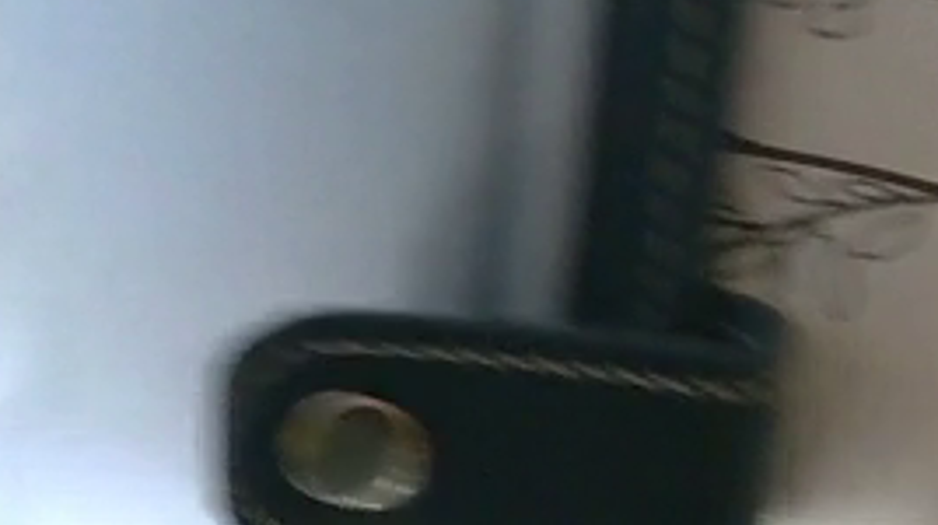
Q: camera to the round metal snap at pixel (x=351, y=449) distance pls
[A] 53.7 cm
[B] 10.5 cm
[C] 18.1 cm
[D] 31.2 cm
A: B
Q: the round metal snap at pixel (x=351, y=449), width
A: 1.2 cm
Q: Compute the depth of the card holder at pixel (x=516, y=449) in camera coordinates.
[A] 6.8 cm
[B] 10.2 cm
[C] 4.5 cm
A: B
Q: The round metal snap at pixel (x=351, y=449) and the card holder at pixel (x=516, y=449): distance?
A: 1.3 cm
